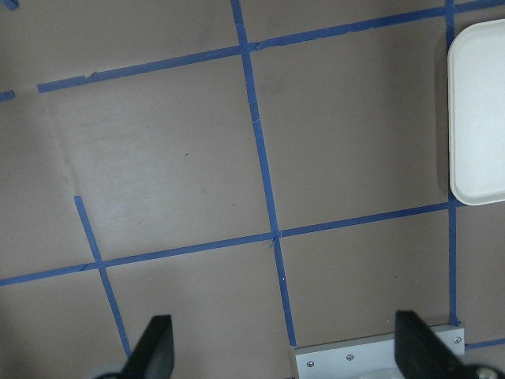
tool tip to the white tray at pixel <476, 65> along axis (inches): 11.5
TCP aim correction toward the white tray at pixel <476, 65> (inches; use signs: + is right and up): [9.8, 6.8]
